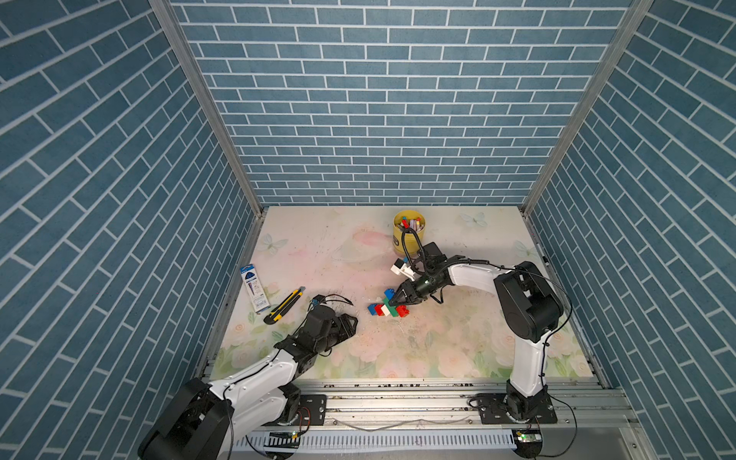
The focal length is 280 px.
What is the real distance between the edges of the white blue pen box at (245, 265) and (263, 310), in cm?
19.8
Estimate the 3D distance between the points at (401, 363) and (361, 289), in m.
0.278
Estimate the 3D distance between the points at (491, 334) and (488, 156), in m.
0.641
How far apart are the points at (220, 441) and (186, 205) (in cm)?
63.6
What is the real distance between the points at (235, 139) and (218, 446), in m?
0.918
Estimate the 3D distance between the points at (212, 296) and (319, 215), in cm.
49.9
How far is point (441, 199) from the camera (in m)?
1.238
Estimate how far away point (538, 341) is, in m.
0.552
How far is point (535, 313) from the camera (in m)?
0.529
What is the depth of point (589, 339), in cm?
92.1
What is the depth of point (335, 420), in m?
0.739
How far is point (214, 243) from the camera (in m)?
0.957
